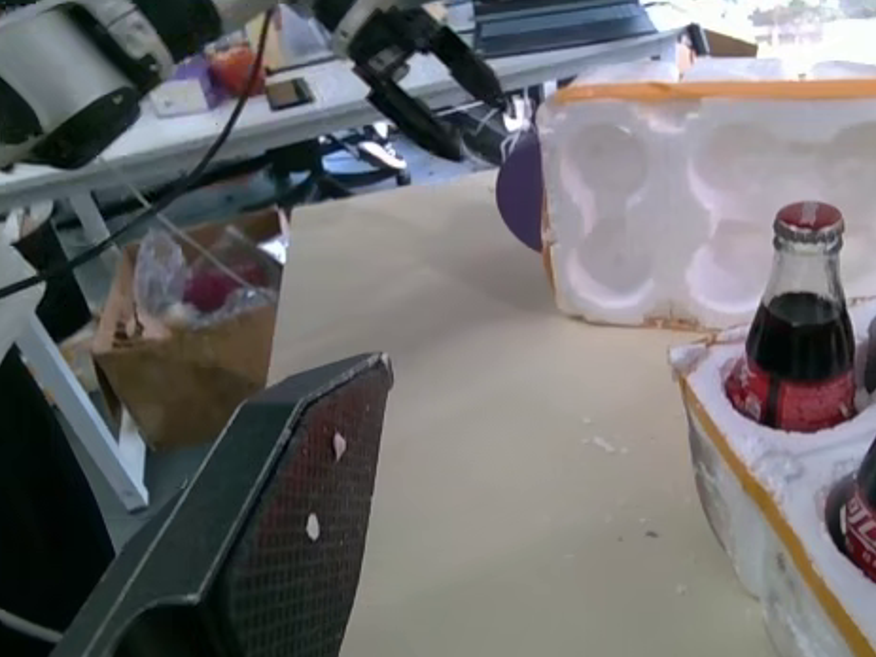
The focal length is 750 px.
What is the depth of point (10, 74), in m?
0.36
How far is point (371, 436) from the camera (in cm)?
9.3
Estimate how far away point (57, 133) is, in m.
0.38
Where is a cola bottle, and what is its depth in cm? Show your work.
Pixel: (791, 379)
Opposite edges: (789, 205), (789, 430)
Apparent size = 430 − 205 = 225 px
Physical size ≈ 9.6 cm
Distance from the camera = focal length × physical size ÷ apparent size = 750 × 9.6 ÷ 225 = 32.0 cm
